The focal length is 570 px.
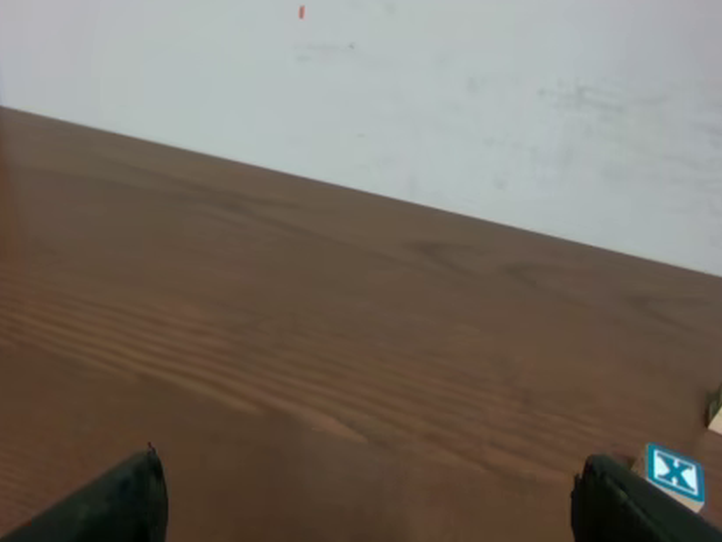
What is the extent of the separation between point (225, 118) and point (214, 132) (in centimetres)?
2.2

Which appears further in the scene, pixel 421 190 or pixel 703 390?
pixel 421 190

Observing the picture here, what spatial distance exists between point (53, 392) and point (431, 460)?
215 millimetres

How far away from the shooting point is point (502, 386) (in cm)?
38.0

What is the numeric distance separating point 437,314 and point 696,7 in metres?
0.345

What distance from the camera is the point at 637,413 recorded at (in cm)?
37.8

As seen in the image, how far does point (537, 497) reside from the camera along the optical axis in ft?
1.000

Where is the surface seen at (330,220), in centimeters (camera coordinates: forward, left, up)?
(55.3, 2.9, 4.9)

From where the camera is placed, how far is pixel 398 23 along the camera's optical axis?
1.759ft

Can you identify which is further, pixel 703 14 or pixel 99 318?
pixel 703 14

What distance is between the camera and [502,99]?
0.547 meters

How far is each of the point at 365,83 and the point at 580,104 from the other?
20.8 cm

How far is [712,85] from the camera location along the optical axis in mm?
502

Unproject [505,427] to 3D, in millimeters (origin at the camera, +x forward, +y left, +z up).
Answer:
(347, -89, -96)

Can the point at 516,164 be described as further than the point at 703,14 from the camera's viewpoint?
Yes

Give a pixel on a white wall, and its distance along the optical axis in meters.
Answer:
(509, 90), 0.542 meters

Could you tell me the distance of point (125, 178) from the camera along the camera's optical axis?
1.841ft

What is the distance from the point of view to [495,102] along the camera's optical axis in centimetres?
55.0
